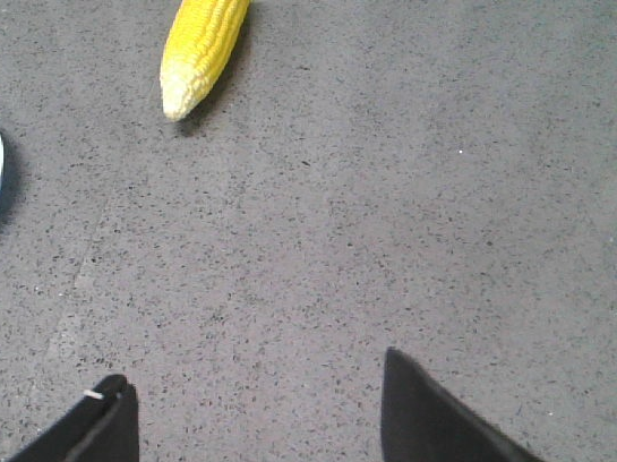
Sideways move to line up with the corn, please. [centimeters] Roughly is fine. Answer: left: 4
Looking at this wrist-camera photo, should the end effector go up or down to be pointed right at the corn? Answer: up
